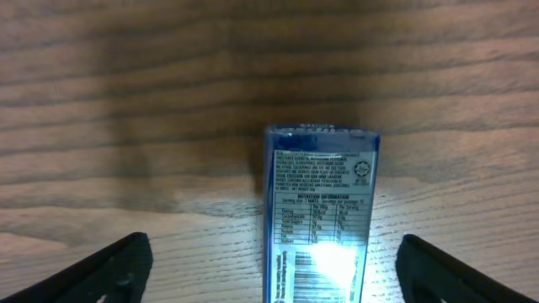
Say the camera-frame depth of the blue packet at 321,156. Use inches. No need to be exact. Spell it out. four inches
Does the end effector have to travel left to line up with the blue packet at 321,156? no
